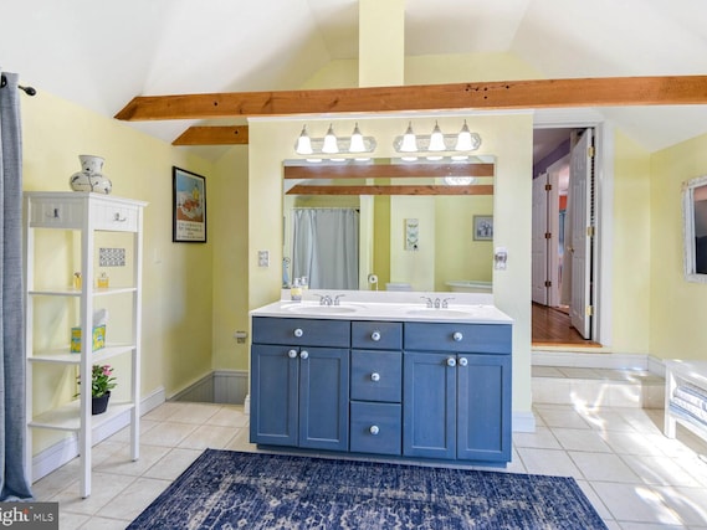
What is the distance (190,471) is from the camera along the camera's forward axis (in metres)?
2.21

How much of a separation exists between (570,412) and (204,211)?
353 centimetres

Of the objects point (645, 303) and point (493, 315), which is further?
point (645, 303)

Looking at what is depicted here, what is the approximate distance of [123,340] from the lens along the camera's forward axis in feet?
9.22

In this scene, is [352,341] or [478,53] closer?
[352,341]

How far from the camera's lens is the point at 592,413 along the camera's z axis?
2.93 meters

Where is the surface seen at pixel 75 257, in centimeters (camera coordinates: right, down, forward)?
(-167, -4, 241)

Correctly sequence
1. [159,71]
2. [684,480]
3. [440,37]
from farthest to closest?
[440,37] → [159,71] → [684,480]

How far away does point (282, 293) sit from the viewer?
297 centimetres

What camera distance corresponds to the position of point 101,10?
6.31 ft

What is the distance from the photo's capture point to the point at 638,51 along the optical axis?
234 centimetres

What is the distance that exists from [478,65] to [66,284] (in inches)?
130

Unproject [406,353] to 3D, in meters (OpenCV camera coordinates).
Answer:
(0.31, 0.50, 2.20)

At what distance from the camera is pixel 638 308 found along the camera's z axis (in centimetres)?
328

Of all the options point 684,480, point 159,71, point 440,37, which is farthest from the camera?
point 440,37

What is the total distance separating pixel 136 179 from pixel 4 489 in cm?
194

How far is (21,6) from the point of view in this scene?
67.6 inches

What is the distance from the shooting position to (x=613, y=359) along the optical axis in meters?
3.31

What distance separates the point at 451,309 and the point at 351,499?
1294mm

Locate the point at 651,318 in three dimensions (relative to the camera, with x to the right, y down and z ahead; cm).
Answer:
(258, 46, 325)

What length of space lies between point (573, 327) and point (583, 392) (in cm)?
116

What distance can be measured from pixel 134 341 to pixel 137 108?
1.48m
